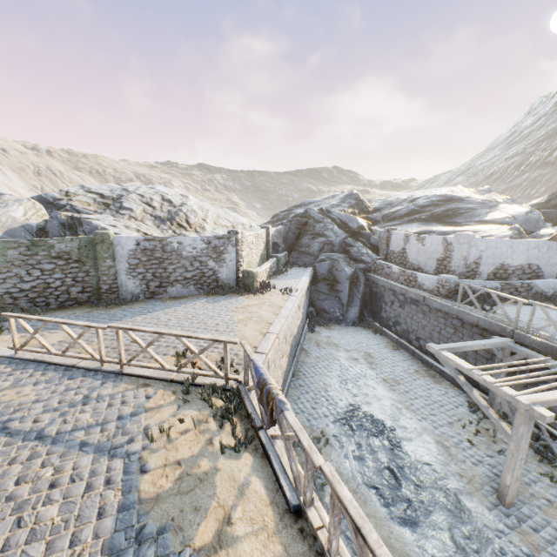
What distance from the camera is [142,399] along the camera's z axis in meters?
6.14

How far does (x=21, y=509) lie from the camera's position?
12.6 ft

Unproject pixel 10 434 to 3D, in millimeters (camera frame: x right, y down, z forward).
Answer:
(-4956, 2884, 5141)

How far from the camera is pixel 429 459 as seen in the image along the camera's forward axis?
8594 millimetres

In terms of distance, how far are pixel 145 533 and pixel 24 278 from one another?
1215 cm

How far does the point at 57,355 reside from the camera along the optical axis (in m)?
7.61

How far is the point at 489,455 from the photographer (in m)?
8.74

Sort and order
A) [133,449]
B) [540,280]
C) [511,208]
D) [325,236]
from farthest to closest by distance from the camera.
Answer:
[511,208], [325,236], [540,280], [133,449]

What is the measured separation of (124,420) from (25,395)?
2736 mm

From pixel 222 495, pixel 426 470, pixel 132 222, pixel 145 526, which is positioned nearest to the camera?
pixel 145 526

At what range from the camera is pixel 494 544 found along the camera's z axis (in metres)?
6.37

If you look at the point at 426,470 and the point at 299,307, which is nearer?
the point at 426,470

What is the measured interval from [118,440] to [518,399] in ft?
28.6

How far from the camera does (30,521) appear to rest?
12.1 ft

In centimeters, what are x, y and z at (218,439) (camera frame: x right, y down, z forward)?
(-111, 294, 509)

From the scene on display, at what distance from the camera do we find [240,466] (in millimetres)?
4551

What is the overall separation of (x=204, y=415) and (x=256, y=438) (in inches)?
49.3

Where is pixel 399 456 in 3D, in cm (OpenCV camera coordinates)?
(376, 555, 868)

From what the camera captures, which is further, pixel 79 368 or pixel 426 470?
pixel 426 470

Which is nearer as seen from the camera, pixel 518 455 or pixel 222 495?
pixel 222 495

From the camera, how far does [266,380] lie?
481cm

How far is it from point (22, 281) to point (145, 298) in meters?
4.64

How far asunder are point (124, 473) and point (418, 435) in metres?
9.14
